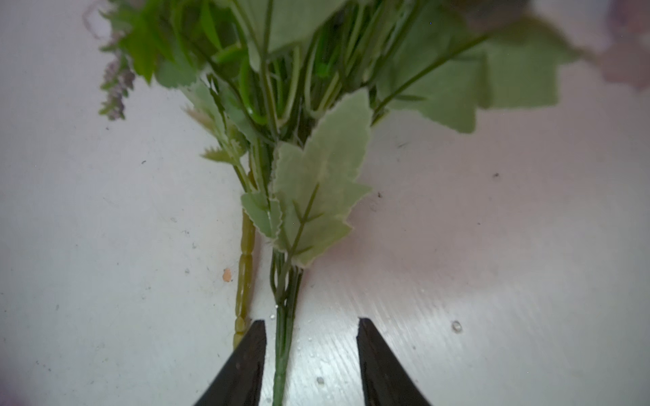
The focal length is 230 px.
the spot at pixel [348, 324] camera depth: 0.12 metres
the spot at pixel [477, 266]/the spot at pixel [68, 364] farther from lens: the spot at pixel [68, 364]
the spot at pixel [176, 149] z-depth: 0.14 metres
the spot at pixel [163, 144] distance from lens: 0.14 metres
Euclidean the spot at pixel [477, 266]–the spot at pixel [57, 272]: 0.26 metres
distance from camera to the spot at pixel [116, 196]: 0.15 metres
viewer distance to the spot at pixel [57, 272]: 0.16 metres
